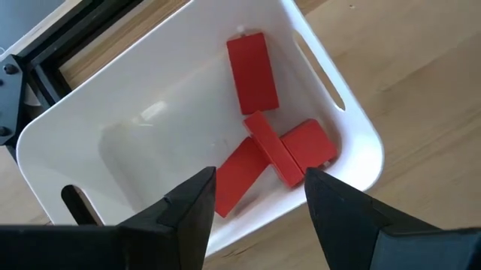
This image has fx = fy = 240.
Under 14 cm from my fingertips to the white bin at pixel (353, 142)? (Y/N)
Y.

